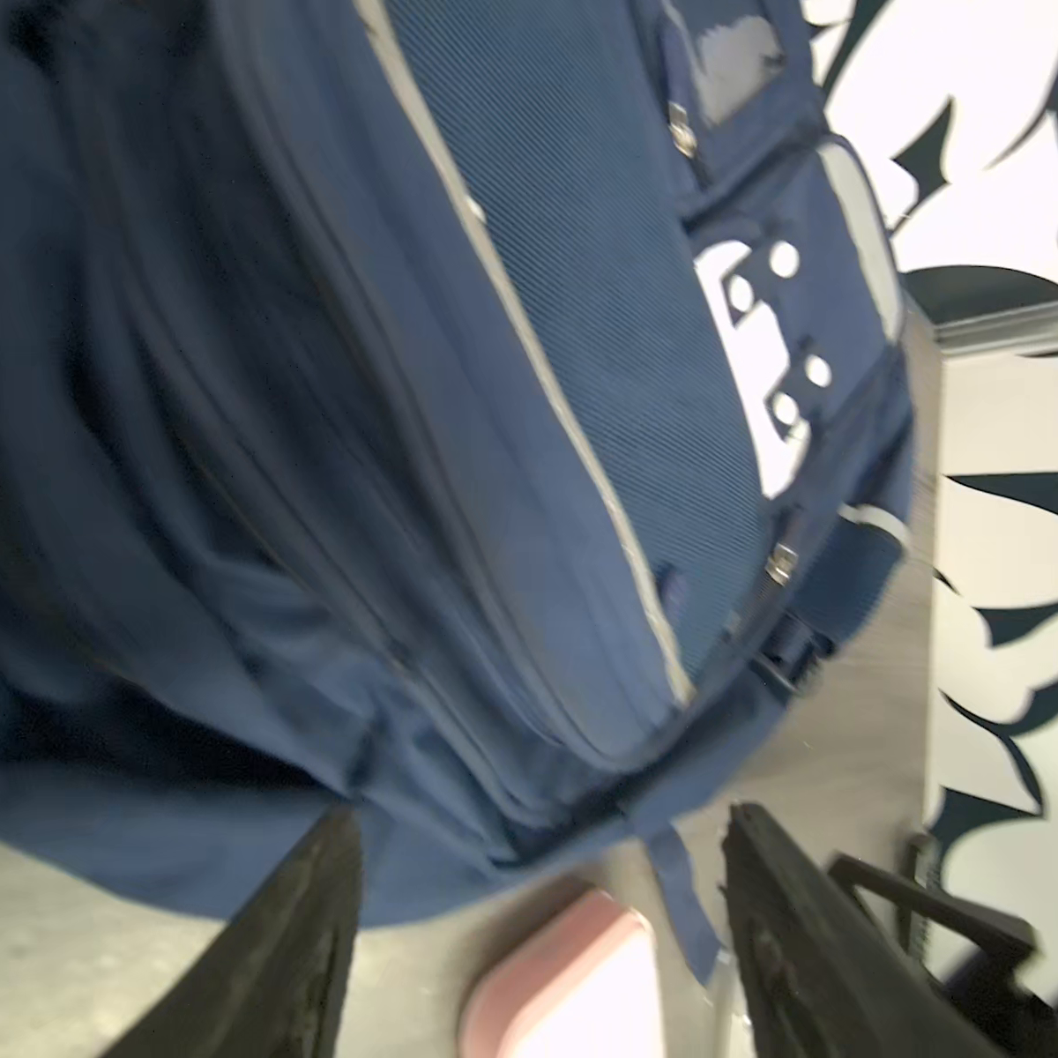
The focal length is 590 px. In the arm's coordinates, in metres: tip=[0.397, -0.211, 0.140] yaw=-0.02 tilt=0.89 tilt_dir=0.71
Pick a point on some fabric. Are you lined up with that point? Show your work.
Fabric: pixel (310, 413)
Spot straight below the gripper: (338, 745)
Offset right in the picture ≈ -0.014 m
Offset up in the picture ≈ 0.075 m
Picture right, in the arm's axes = (cos(yaw), sin(yaw)) = (cos(-0.02), sin(-0.02)) = (1.000, -0.020)
Picture up, in the arm's axes = (-sin(yaw), cos(yaw)) = (0.020, 1.000)
Move = offset right * picture right + offset up * picture up = -0.014 * (1.000, -0.020) + 0.075 * (0.020, 1.000) = (-0.013, 0.075) m
Goal = tip + move = (0.397, -0.211) + (-0.013, 0.075) = (0.384, -0.136) m
Length of the move = sqrt((-0.013)^2 + 0.075^2) = 0.076 m
Lined up (within 0.02 m)? 0.076 >= 0.02, so no
